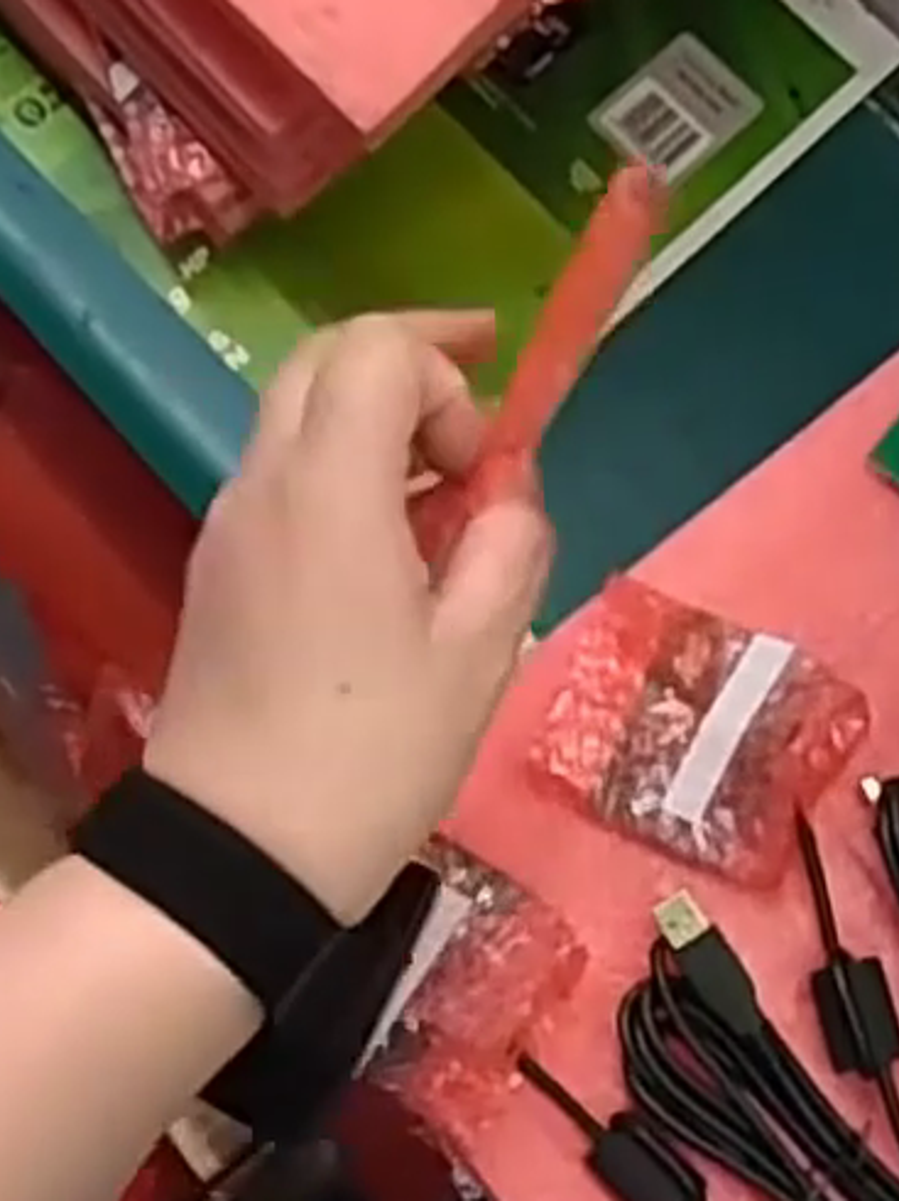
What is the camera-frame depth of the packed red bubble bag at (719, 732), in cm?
47.7
